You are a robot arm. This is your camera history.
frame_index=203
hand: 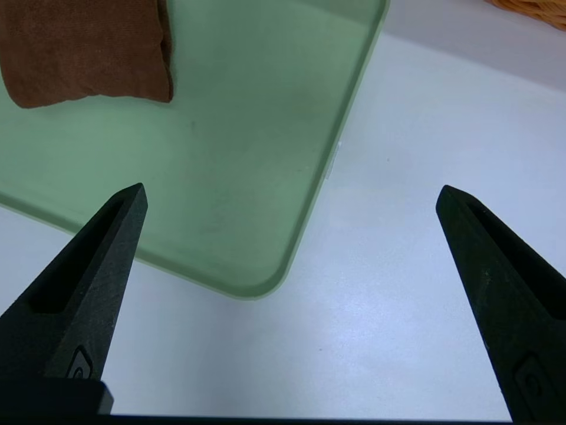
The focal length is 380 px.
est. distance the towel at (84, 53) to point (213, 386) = 10.6 inches
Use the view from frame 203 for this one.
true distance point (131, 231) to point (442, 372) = 11.4 inches
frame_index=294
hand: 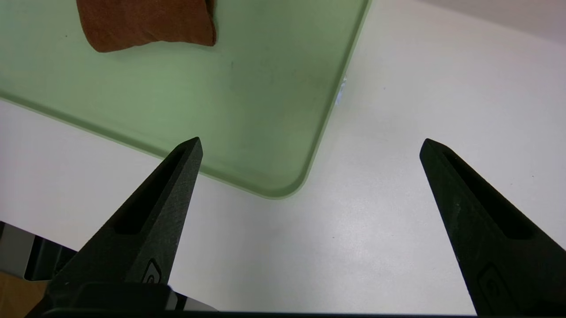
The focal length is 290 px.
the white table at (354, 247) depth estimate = 11.6 inches
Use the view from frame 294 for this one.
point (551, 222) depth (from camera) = 10.9 inches
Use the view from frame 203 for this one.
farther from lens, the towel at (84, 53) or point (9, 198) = point (9, 198)
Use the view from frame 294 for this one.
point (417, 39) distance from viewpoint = 10.8 inches
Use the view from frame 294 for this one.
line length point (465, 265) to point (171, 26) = 10.7 inches
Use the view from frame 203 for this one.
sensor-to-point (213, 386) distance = 12.3 inches
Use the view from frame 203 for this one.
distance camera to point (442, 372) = 12.1 inches
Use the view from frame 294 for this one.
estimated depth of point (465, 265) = 3.3 inches
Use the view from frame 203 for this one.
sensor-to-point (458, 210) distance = 4.3 inches
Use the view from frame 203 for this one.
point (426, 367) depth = 12.1 inches
